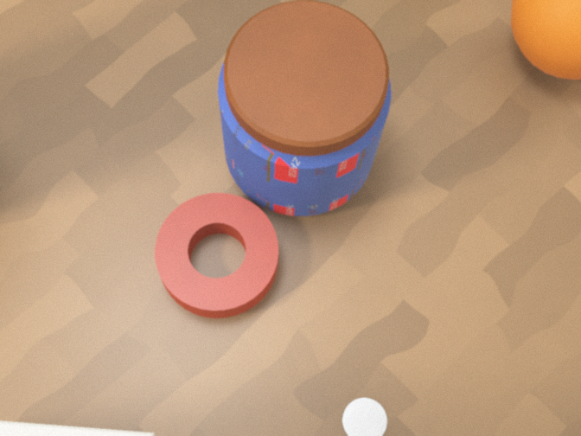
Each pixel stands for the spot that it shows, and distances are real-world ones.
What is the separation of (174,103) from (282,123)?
5.12 inches

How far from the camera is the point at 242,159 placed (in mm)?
433

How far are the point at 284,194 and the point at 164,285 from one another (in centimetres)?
8.4

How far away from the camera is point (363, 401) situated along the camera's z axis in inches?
17.55

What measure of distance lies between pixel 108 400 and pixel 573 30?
1.076 ft

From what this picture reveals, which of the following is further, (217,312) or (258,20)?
(217,312)

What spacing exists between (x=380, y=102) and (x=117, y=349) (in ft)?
0.644

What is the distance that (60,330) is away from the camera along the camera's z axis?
0.456 metres

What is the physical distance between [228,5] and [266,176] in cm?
15.3

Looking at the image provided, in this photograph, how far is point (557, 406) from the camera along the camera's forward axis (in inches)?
17.71

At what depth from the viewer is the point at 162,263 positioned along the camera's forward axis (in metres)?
0.451

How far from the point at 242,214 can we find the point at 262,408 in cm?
10.7

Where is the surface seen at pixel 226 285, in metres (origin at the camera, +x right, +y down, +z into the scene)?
(-0.035, 0.036, 0.448)

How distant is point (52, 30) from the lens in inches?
20.44

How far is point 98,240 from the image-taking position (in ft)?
1.555

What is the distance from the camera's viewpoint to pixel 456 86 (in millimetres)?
514

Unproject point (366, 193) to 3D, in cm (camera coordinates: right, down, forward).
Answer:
(4.5, -1.5, 48.9)

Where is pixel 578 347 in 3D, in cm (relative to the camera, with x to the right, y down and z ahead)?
(16.2, 7.3, 46.1)

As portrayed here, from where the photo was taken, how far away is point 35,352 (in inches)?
17.78
